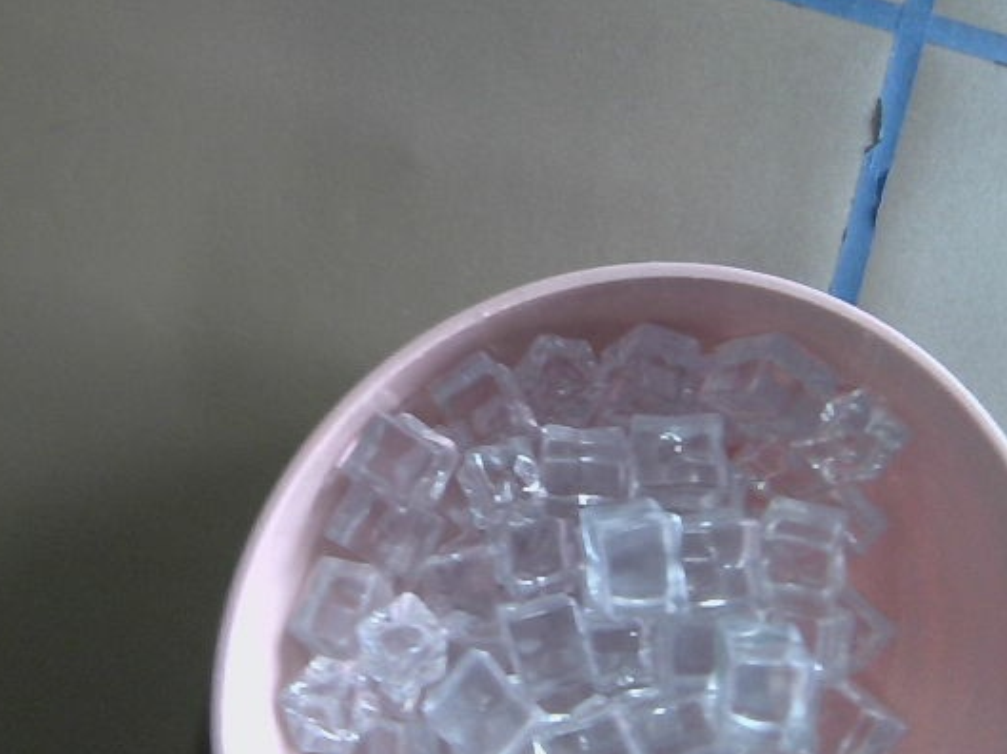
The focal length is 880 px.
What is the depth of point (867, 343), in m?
0.210
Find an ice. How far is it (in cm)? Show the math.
Location: (343, 591)
Opposite edges: (316, 653), (360, 565)
Size in pixels = sqrt((360 - 316)^2 + (653 - 565)^2) = 98 px
Real size ≈ 2.6 cm
Depth = focal length * real size / size in pixels = 880 * 2.6 / 98 = 23.3 cm
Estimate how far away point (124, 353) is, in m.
0.292
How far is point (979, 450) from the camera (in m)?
0.210
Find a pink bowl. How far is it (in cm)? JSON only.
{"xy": [935, 575], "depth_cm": 24.2}
